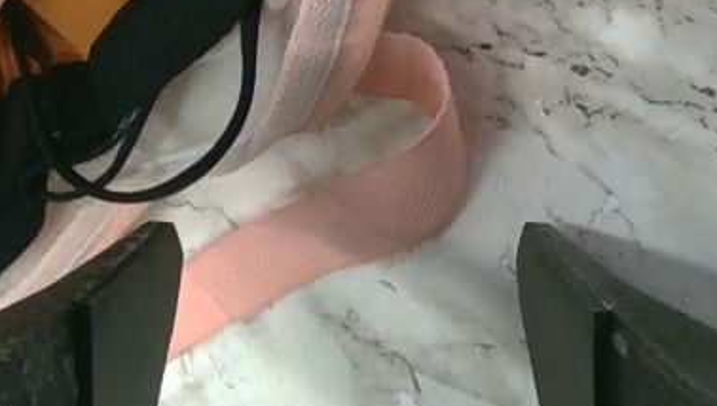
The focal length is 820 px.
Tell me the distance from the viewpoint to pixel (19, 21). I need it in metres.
0.202
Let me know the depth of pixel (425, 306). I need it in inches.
6.9
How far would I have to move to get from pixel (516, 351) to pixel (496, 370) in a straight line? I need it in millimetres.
7
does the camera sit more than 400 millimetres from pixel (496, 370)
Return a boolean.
false
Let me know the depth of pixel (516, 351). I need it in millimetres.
162
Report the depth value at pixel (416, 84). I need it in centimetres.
15.3
